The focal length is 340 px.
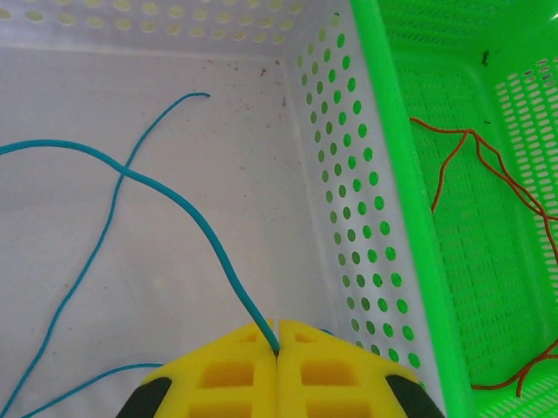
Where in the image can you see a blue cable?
(184, 205)

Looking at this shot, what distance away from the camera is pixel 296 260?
9.46 inches

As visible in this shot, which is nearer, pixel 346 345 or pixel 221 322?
pixel 346 345

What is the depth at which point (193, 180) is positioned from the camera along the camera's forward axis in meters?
0.22

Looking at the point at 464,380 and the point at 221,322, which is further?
the point at 221,322

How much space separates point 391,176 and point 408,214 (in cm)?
2.3

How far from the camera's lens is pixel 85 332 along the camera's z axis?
0.608 ft

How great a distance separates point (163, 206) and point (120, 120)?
0.06 metres

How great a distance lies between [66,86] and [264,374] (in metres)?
0.21

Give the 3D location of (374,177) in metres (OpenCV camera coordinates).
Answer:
(0.057, -0.019, 0.193)

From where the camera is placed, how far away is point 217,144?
0.23 m

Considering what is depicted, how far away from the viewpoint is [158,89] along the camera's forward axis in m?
0.23

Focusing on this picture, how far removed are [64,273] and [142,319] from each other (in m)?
0.05

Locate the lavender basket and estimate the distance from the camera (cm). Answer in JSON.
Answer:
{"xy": [336, 219], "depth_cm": 23.3}

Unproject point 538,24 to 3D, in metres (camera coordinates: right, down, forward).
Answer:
(0.236, -0.166, 0.304)

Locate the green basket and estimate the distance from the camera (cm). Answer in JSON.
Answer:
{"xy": [410, 174], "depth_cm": 16.9}

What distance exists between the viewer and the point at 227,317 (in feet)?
0.71

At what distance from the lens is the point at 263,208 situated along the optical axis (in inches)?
9.39

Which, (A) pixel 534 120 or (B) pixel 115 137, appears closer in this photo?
(B) pixel 115 137

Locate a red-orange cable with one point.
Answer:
(445,163)

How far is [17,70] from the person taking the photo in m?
0.20
